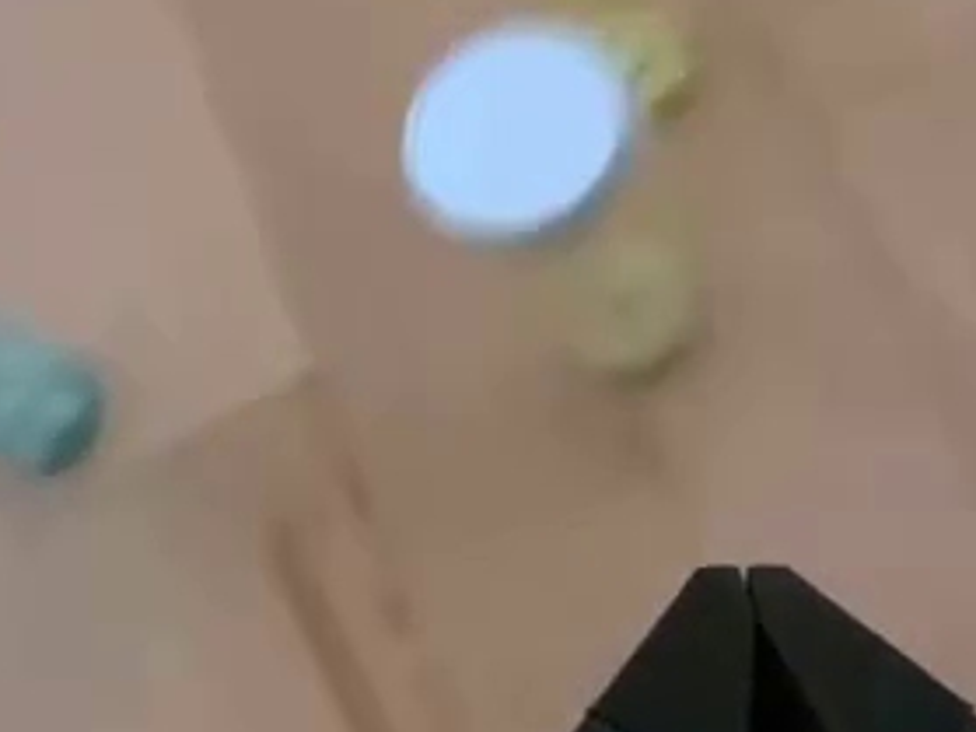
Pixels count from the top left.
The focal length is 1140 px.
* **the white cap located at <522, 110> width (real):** 2.8 cm
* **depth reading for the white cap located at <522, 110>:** 13.1 cm
